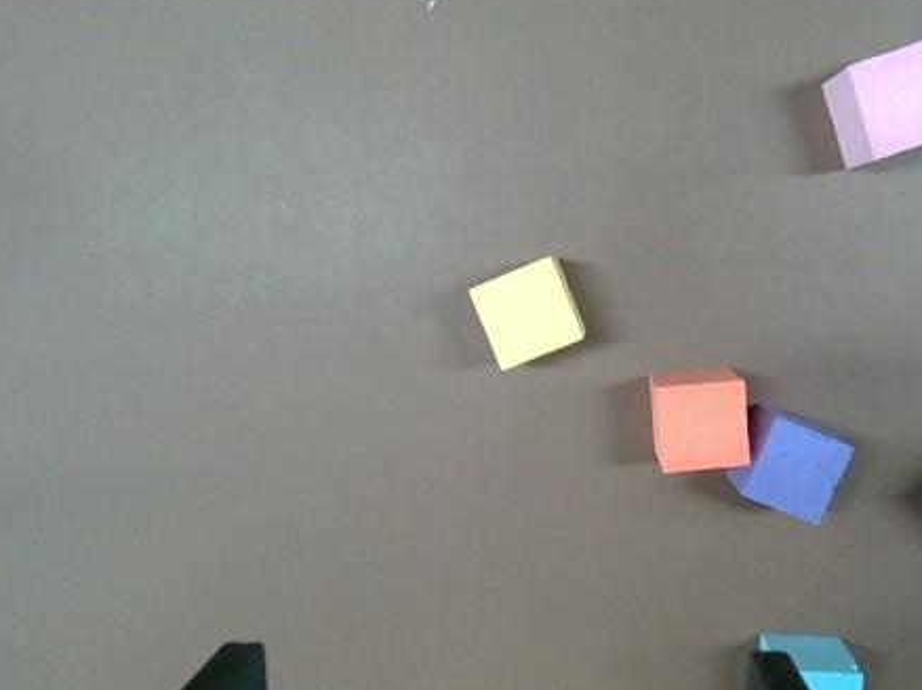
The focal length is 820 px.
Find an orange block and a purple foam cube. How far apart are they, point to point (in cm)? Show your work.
Orange block: pixel (699, 407), depth: about 55.3 cm
Purple foam cube: pixel (891, 104), depth: about 52.1 cm
Gap across the image: about 22.8 cm
Depth gap = 55.3 - 52.1 = 3.2 cm
Distance = sqrt(gap across the image^2 + depth gap^2) = sqrt(22.8^2 + 3.2^2) = 23.0 cm
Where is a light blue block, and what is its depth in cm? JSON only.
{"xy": [826, 661], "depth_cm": 59.9}
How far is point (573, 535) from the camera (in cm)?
63.3
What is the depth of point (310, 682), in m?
0.659
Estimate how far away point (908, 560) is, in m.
0.626
